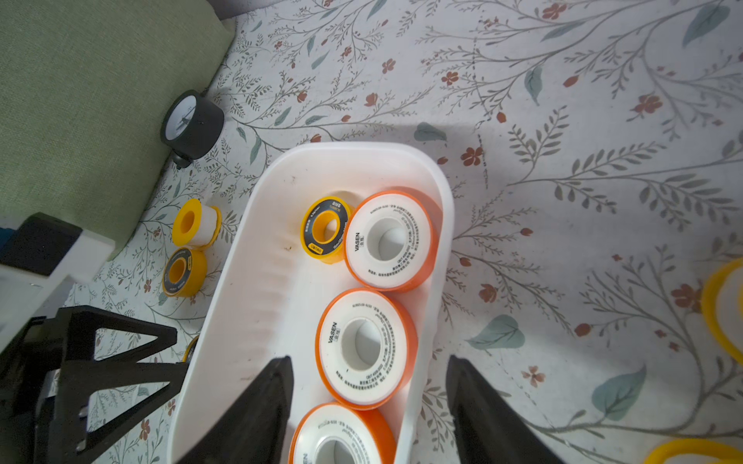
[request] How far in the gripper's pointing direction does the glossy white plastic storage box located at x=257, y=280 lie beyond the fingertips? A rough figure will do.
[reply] around 12 centimetres
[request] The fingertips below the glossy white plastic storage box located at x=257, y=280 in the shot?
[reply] yes
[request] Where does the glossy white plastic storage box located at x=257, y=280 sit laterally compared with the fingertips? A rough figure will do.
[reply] left: 10 centimetres
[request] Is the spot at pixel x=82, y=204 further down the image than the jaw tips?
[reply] no
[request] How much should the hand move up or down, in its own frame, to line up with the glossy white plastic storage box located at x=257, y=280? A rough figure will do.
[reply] down: 5 centimetres
